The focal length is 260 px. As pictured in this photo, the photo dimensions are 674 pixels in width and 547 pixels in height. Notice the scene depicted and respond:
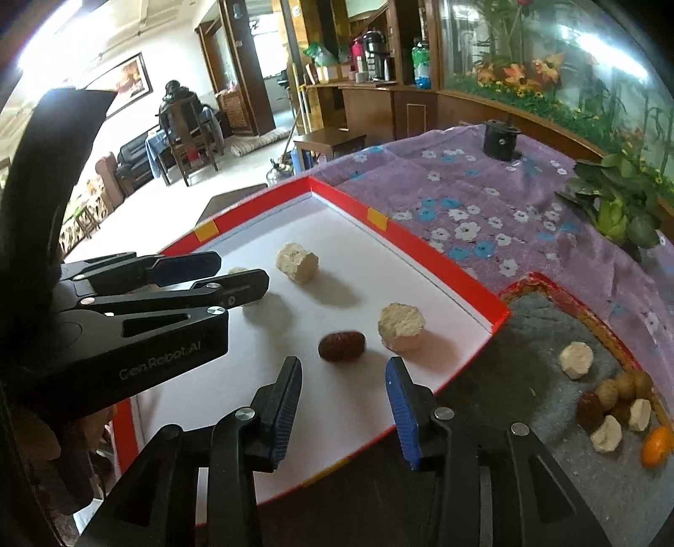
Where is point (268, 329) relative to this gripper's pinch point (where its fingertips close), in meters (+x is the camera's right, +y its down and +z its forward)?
(-0.052, -0.015, 0.050)

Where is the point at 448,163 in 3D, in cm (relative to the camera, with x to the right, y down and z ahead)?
(16.2, -20.2, 32.4)

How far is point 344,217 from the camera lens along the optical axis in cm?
25.5

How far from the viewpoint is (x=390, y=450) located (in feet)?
0.403

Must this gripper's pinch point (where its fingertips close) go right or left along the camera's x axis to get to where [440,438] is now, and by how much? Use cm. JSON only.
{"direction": "right", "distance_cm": 3.1}

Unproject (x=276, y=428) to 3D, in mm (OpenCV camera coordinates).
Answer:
(-20, 41, 74)

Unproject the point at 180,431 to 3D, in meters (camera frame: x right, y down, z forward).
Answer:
(-0.052, 0.043, 0.065)

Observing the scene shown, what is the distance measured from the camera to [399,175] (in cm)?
31.0

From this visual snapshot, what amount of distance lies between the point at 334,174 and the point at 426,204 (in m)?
0.133

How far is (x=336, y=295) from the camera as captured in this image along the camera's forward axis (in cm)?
19.2

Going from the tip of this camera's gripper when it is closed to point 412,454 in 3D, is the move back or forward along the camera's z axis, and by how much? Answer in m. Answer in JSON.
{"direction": "back", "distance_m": 0.061}

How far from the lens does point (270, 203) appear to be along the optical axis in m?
0.277

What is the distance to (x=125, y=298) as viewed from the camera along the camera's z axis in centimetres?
7.8

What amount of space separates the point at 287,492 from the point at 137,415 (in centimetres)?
14.3

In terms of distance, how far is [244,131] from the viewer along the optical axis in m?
3.084

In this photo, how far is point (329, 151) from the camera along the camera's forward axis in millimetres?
1158

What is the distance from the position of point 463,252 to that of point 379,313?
106 mm

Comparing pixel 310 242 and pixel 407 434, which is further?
pixel 310 242

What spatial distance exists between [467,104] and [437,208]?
1178mm

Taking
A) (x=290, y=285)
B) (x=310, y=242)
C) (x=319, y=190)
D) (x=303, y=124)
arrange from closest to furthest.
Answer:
(x=290, y=285) < (x=310, y=242) < (x=319, y=190) < (x=303, y=124)

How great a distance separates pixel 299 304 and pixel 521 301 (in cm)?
17.2

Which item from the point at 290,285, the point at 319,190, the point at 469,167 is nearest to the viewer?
the point at 290,285

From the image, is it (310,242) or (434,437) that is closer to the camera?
(434,437)

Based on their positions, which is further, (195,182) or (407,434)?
(195,182)

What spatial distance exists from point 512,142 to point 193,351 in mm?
493

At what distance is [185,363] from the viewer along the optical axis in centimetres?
7.7

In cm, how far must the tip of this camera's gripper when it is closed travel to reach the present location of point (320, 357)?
3.4
